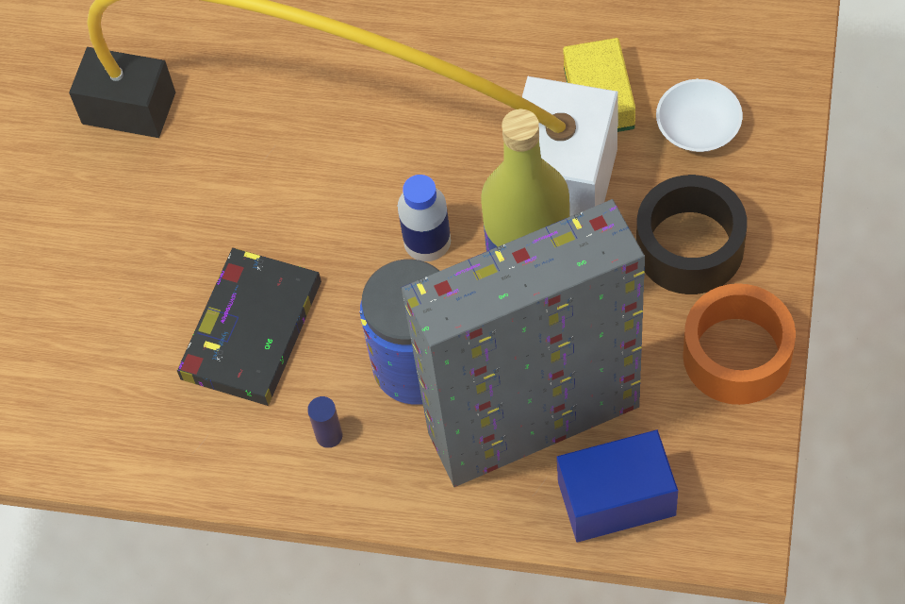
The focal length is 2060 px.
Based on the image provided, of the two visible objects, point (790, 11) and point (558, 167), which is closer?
point (558, 167)

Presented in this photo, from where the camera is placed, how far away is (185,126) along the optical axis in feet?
6.713

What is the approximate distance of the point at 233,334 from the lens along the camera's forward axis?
1911 millimetres

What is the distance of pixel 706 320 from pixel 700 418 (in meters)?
0.091

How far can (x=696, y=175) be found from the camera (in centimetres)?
192.6

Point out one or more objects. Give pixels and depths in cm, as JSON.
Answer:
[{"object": "block", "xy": [617, 485], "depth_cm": 177.2}]

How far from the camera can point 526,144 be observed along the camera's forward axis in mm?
1666

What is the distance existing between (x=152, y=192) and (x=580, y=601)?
0.829 meters

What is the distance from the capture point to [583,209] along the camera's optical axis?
1909mm

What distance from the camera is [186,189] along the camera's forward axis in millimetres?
2012

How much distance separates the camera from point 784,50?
6.698 ft

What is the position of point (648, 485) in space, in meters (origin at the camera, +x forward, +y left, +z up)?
(1.770, -0.168, -0.158)

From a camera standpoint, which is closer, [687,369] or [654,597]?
[687,369]

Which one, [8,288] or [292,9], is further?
[8,288]

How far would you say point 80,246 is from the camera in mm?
1990

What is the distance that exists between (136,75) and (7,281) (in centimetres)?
23.6

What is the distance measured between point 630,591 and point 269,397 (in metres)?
0.789

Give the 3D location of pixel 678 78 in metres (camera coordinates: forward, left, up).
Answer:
(2.034, -0.223, 0.221)
